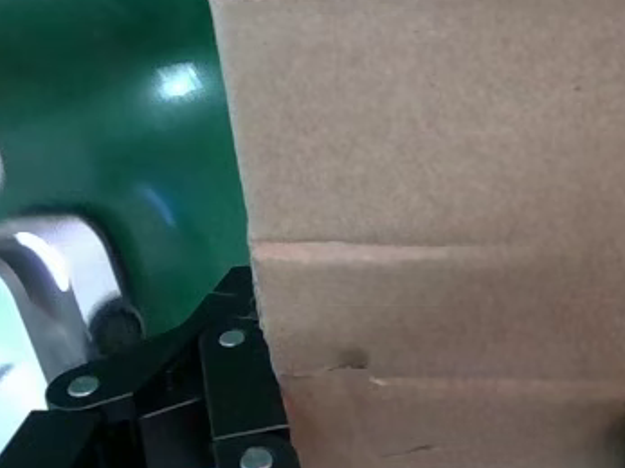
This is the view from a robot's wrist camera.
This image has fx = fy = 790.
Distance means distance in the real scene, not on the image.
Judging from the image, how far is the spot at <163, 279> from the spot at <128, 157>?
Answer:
It comes to 0.3 metres.
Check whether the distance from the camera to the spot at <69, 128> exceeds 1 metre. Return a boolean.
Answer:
true
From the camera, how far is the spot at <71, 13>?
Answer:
It's roughly 1.5 metres from the lens.
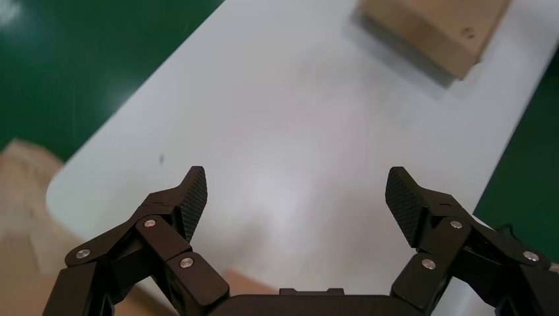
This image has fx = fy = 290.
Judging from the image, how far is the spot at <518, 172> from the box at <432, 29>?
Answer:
It comes to 0.3 metres.
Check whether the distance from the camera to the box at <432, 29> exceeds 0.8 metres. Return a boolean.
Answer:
false
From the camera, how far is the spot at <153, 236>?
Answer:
It's roughly 0.1 metres from the lens.
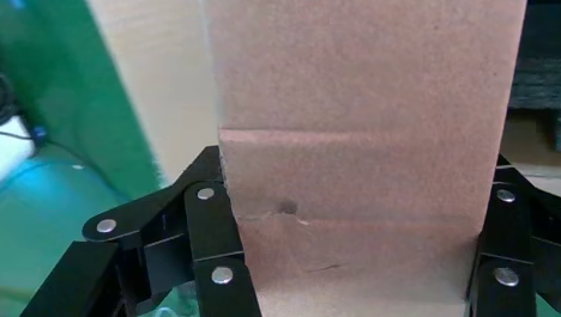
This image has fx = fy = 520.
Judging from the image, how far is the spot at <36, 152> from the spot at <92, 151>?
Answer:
It comes to 0.2 metres.
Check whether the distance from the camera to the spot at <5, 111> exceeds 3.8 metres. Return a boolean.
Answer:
false
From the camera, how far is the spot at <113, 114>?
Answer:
It's roughly 1.5 metres from the lens.
